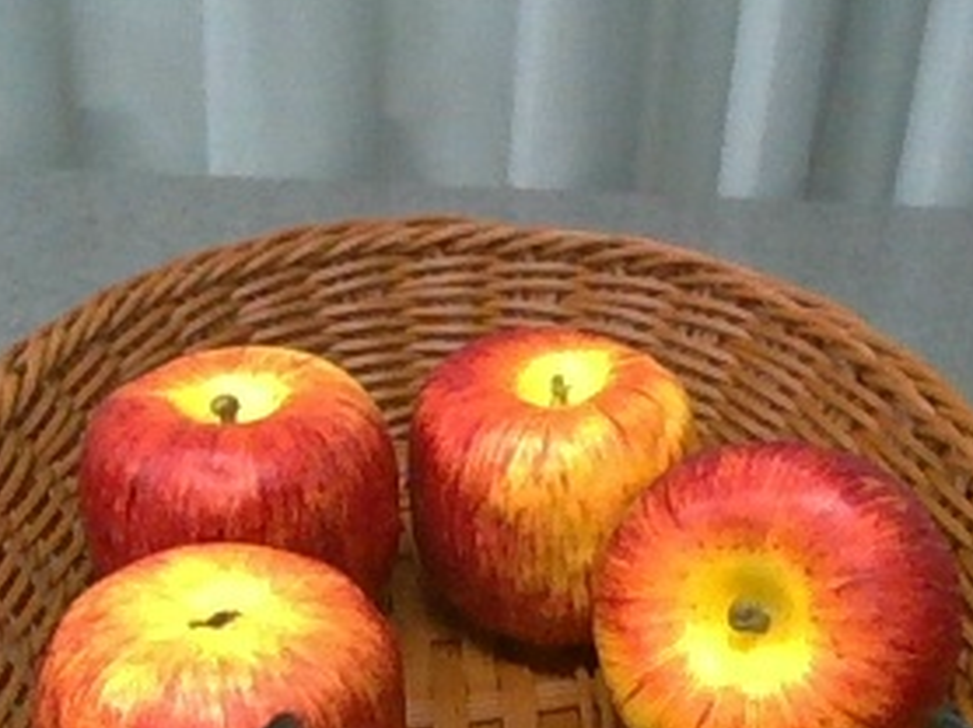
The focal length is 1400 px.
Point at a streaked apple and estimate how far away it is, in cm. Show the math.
Position in the image: (778, 586)
Opposite edges: (596, 617), (960, 617)
Apparent span = 960 - 596 = 364 px
Physical span ~ 6.8 cm
Depth = focal length * physical span / apparent span = 1400 * 6.8 / 364 = 26.2 cm
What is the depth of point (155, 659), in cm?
23.6
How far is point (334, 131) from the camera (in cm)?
66.5
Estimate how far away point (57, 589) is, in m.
0.321
